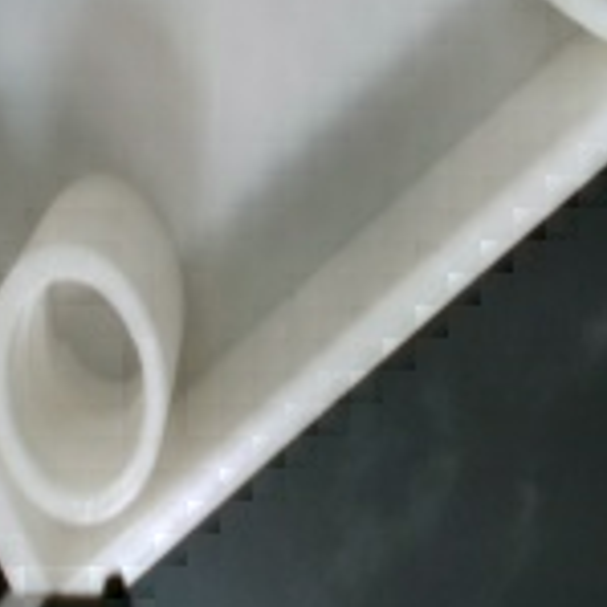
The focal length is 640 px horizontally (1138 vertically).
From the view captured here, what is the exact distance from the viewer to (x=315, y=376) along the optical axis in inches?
4.90

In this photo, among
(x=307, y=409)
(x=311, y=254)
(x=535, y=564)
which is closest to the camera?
(x=307, y=409)

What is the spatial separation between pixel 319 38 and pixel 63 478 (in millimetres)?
72

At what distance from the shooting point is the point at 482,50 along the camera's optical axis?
13.7 centimetres

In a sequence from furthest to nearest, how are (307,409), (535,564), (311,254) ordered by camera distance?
(535,564)
(311,254)
(307,409)

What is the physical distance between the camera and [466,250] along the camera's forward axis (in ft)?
0.389

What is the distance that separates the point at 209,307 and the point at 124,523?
0.032m

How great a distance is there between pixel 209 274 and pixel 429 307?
0.052m

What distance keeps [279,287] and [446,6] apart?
0.167 ft

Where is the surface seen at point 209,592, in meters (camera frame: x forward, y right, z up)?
(0.166, -0.024, -0.041)

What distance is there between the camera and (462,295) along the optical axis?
0.497ft

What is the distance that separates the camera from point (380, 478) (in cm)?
16.1

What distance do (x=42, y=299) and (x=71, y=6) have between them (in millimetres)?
34

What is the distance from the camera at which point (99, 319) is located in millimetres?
149

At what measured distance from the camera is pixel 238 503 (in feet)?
0.529

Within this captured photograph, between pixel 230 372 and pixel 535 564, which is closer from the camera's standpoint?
pixel 230 372

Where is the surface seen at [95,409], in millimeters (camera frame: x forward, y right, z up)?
(146, -45, -13)

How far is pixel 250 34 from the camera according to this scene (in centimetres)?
13.7

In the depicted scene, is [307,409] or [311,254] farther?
[311,254]

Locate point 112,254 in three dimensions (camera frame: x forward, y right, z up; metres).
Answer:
(0.124, -0.036, 0.005)

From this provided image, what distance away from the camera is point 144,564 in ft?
0.449

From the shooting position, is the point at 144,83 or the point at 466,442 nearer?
the point at 144,83
